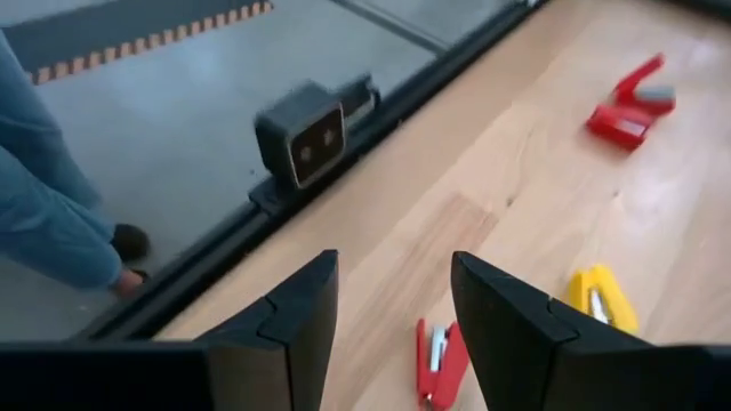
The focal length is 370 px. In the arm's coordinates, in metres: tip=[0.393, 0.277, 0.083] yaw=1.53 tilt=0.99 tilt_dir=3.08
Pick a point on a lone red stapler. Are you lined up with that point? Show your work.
Lone red stapler: at (440, 360)
Going straight down, the gripper lands at: (379, 352)
Error right in the picture ≈ 0.026 m
Error up in the picture ≈ -0.006 m
Picture right, in the arm's axes = (cos(yaw), sin(yaw)) = (cos(1.53), sin(1.53)) = (0.041, 0.999)
Picture up, in the arm's axes = (-sin(yaw), cos(yaw)) = (-0.999, 0.041)
Move = error right × picture right + error up × picture up = 0.026 × (0.041, 0.999) + (-0.006) × (-0.999, 0.041) = (0.007, 0.026) m
Target = tip + move = (0.393, 0.277) + (0.007, 0.026) = (0.400, 0.303) m
Length of the move = √(0.007² + 0.026²) = 0.027 m
Lined up (within 0.02 m)? 0.027 ≥ 0.02, so no
